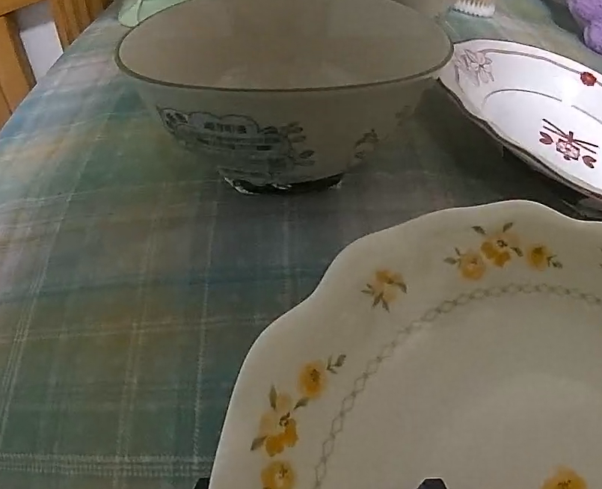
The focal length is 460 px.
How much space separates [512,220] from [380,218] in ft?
0.199

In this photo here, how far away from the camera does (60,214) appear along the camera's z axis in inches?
7.93

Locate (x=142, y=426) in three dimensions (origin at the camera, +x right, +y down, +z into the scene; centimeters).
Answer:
(-5.1, 5.6, 13.2)

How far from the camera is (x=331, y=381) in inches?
4.63

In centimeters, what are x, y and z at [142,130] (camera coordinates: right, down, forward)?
(-8.8, -6.8, 24.5)

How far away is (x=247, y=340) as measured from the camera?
0.503 ft

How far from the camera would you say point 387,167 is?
219mm

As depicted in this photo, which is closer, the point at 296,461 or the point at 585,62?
the point at 296,461

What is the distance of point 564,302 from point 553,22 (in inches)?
18.86

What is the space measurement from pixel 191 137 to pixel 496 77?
0.695 ft

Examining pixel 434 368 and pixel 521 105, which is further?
pixel 521 105

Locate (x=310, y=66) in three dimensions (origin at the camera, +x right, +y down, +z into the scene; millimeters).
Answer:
(4, -88, 213)

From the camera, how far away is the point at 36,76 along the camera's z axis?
0.563 meters

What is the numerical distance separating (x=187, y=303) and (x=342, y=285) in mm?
67

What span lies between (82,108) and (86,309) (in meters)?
0.170

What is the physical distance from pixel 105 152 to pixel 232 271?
117mm

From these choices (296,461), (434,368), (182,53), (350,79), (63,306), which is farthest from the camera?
(350,79)

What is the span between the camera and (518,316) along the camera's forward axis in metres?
0.143

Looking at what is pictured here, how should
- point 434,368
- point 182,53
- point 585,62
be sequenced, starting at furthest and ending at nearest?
point 585,62 > point 182,53 > point 434,368

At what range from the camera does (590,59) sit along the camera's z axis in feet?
1.254

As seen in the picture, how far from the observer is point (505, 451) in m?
0.119

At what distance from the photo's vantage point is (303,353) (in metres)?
0.114

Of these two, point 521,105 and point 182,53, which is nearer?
point 182,53
